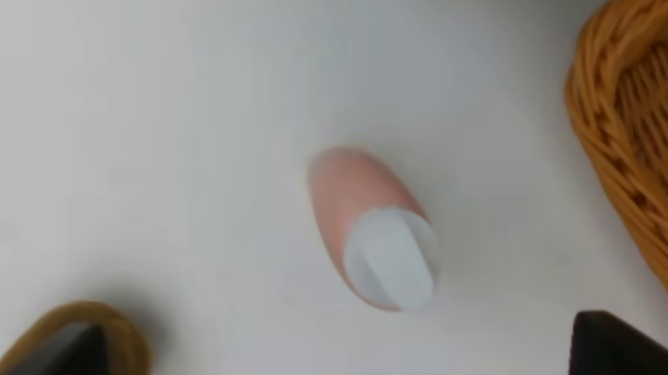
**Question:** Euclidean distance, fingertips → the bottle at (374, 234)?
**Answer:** 3.4 in.

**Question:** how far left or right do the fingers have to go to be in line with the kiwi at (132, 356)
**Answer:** 3.0 in to the left.

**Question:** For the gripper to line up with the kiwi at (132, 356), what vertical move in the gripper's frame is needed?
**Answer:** 3.5 in down.

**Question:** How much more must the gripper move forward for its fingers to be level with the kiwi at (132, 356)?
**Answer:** 4.6 in.

